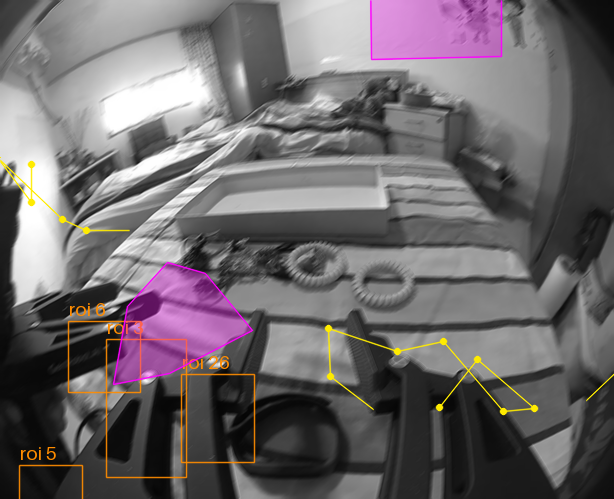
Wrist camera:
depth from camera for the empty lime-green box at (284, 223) The empty lime-green box at (284, 223) sits about 259mm away.
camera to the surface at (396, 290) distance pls 190mm, roughly.
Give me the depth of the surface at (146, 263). Its depth is about 272mm.
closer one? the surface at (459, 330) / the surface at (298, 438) The surface at (298, 438) is nearer the lens.
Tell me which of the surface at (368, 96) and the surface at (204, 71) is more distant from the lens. That would be the surface at (204, 71).
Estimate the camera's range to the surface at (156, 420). It's roughly 48mm from the lens.
